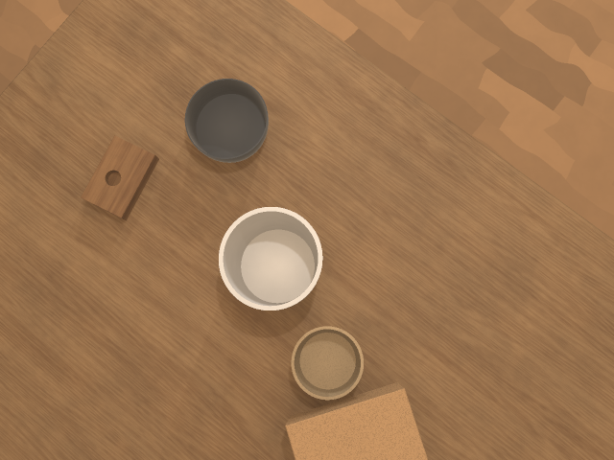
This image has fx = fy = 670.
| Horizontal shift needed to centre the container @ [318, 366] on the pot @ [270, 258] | 115 mm |
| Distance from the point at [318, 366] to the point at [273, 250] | 133 mm |
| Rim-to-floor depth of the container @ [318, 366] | 40 mm |
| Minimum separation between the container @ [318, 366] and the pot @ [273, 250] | 30 mm |
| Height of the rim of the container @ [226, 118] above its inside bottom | 33 mm |
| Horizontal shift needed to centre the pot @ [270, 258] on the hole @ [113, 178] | 204 mm |
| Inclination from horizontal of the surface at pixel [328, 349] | 0° |
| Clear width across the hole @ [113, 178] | 18 mm |
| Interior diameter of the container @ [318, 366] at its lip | 67 mm |
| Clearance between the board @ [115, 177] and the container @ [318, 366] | 234 mm |
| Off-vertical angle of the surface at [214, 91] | 9° |
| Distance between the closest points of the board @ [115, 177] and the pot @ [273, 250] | 128 mm |
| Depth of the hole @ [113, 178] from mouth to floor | 10 mm |
